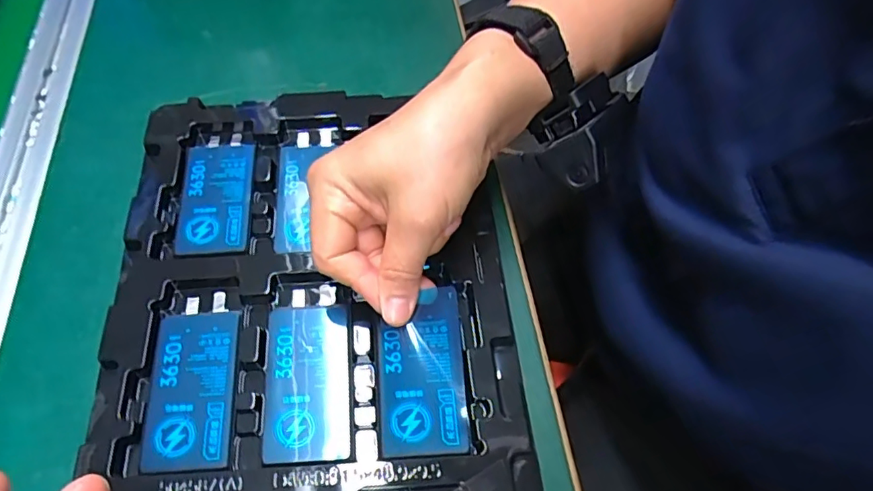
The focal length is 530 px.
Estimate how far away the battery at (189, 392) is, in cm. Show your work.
Edges: (195, 314), (183, 472)
Physical size ≈ 8.2 cm
Size in pixels = √((195 − 183)² + (472 − 314)²) = 158 px
Distance = focal length × physical size ÷ size in pixels = 530 × 8.2 ÷ 158 = 27.5 cm
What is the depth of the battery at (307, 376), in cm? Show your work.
Edges: (307, 307), (306, 464)
Physical size ≈ 8.1 cm
Size in pixels = √((307 − 306)² + (464 − 307)²) = 157 px
Distance = focal length × physical size ÷ size in pixels = 530 × 8.1 ÷ 157 = 27.3 cm
